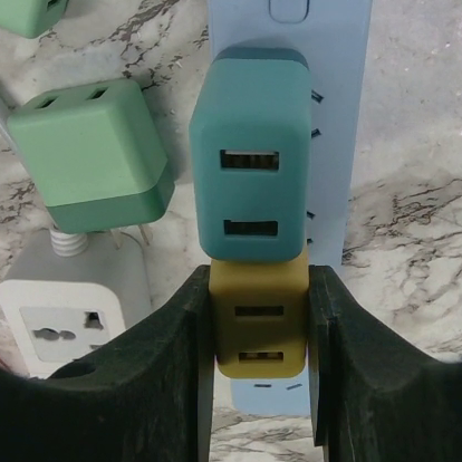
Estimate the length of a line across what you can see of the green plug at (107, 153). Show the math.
Real size: about 4.3 cm
Endpoints: (35, 183), (157, 134)
Size in pixels = sqrt((157 - 35)^2 + (183 - 134)^2) = 131 px
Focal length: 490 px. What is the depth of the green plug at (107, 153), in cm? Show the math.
Distance = focal length * real size / size in pixels = 490 * 4.3 / 131 = 16.1 cm
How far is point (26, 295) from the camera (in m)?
0.185
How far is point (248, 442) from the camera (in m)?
0.299
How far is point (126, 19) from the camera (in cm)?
15.6
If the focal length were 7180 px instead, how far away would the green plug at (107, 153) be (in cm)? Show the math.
Distance = focal length * real size / size in pixels = 7180 * 4.3 / 131 = 235.7 cm
